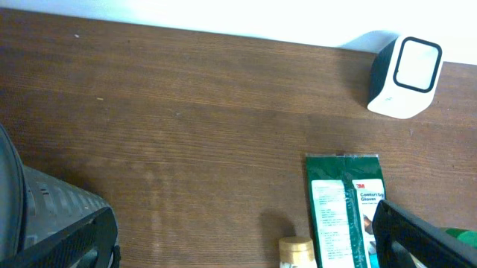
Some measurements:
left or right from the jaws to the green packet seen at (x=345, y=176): right
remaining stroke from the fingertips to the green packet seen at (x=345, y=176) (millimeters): 262
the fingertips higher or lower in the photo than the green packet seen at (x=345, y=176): lower
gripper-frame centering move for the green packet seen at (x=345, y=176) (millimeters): 178 right, 168 down
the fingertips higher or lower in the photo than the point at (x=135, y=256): higher
